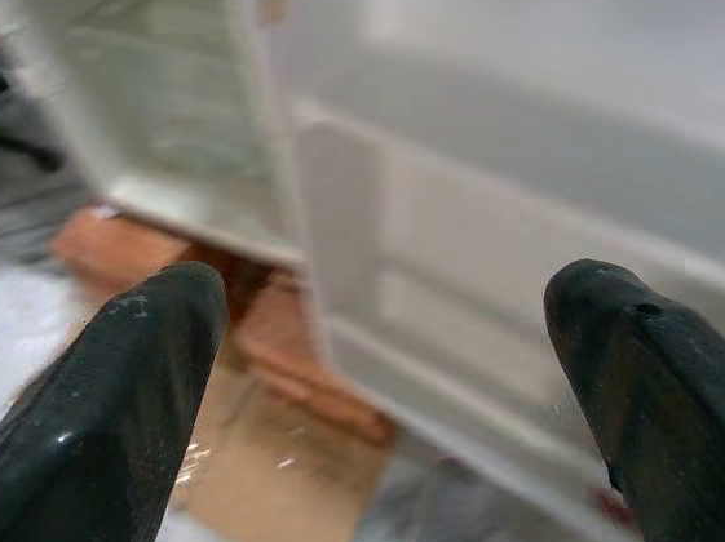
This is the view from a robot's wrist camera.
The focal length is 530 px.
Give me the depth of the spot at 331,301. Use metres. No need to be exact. 0.48 metres
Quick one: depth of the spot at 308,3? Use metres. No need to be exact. 0.26 metres
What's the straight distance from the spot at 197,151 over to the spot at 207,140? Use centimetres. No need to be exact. 4 centimetres
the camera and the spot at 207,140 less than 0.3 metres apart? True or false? false
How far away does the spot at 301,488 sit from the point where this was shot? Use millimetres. 804 millimetres
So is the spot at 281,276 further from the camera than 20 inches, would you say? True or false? true
